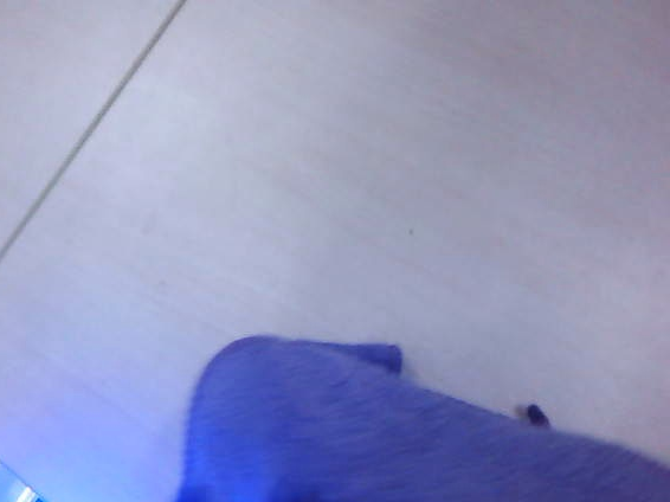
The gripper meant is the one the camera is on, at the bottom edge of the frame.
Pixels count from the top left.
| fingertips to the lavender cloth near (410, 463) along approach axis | 6.6cm. |
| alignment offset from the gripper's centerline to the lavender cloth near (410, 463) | Right: 4.7cm, down: 7.0cm. |
